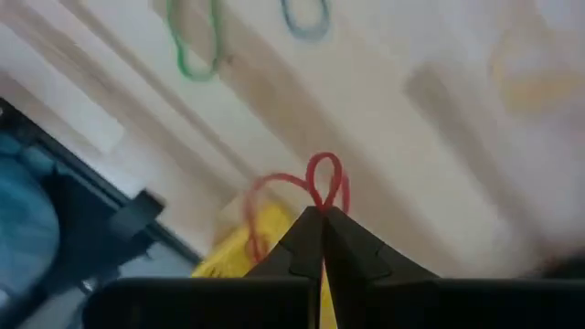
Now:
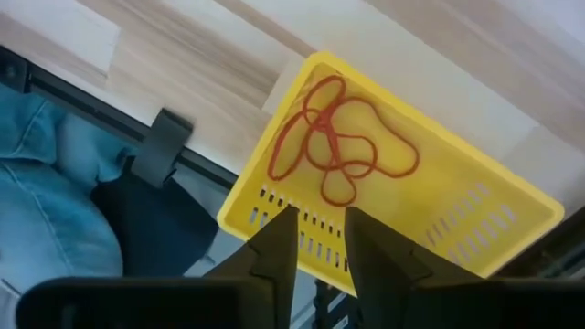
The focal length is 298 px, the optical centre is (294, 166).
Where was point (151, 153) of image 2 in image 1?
[126, 218]
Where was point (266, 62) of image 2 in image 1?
[232, 183]
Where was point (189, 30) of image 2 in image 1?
[180, 147]
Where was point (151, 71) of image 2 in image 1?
[142, 163]
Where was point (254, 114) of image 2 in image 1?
[215, 211]
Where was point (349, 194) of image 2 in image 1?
hidden
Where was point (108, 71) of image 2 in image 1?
[107, 153]
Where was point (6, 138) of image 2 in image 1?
out of view
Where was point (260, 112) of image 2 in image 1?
[220, 211]
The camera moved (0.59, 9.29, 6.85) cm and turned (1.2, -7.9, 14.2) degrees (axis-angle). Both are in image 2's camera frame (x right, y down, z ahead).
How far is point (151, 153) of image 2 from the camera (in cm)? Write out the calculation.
Match in image 1: (126, 218)
Lens distortion: small
With the camera's turn undone = (126, 218) rotated by (-1.2, 7.9, -14.2) degrees = (193, 254)
Parallax in y = 254 - 153 = 101 px
Pixels from centre = 254 - 166 = 88 px
Depth = (focal length * move down - pixels from centre * move ahead) / parallax = (298 * 9.29 - 88 * 6.85) / 101 = (2768.42 - 602.8) / 101 = 2165.62 / 101 = 21.4 cm
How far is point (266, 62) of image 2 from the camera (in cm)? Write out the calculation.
Match in image 1: (232, 183)
Lens distortion: small
With the camera's turn undone = (232, 183) rotated by (-1.2, 7.9, -14.2) degrees = (280, 198)
Parallax in y = 198 - 62 = 136 px
Pixels from centre = 198 - 166 = 32 px
Depth = (focal length * move down - pixels from centre * move ahead) / parallax = (298 * 9.29 - 32 * 6.85) / 136 = (2768.42 - 219.2) / 136 = 2549.22 / 136 = 18.7 cm
